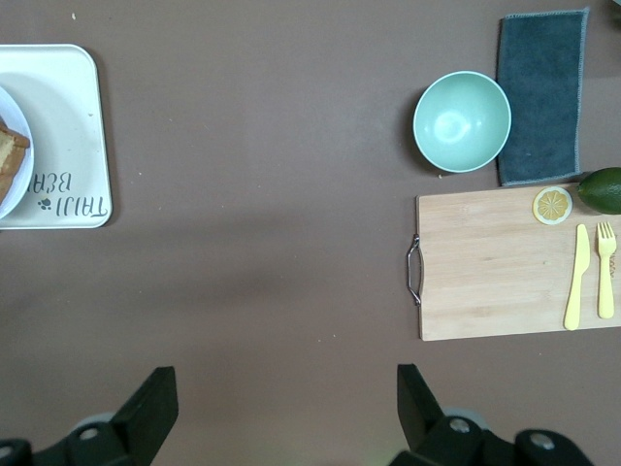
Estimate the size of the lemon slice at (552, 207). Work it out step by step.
Physical span ≈ 5.8 cm
Opposite edges: (552, 186), (552, 224)
Span in the image = 224 − 186 = 38 px
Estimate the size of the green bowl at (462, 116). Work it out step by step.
Physical span ≈ 13.0 cm
Opposite edges: (417, 144), (506, 99)
Span in the image = √((506 − 417)² + (144 − 99)²) = 100 px
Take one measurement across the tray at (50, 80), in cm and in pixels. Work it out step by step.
Physical span ≈ 27.0 cm
Opposite edges: (56, 45), (56, 227)
Span in the image = 227 − 45 = 182 px
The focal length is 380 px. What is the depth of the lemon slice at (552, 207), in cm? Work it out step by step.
Depth = focal length × physical span ÷ span in the image = 380 × 5.8 ÷ 38 = 58.0 cm
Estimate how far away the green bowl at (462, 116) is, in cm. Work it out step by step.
Depth = focal length × physical span ÷ span in the image = 380 × 13.0 ÷ 100 = 49.4 cm
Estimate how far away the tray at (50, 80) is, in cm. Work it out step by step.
Depth = focal length × physical span ÷ span in the image = 380 × 27.0 ÷ 182 = 56.4 cm
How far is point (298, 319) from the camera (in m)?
0.614
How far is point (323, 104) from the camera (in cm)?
55.4
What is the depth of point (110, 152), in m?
0.569
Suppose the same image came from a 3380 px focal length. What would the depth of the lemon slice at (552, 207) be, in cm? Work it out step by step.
Depth = focal length × physical span ÷ span in the image = 3380 × 5.8 ÷ 38 = 515.9 cm
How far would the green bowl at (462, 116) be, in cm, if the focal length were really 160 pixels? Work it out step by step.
Depth = focal length × physical span ÷ span in the image = 160 × 13.0 ÷ 100 = 20.8 cm
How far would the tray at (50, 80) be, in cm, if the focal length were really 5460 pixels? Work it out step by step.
Depth = focal length × physical span ÷ span in the image = 5460 × 27.0 ÷ 182 = 810.0 cm
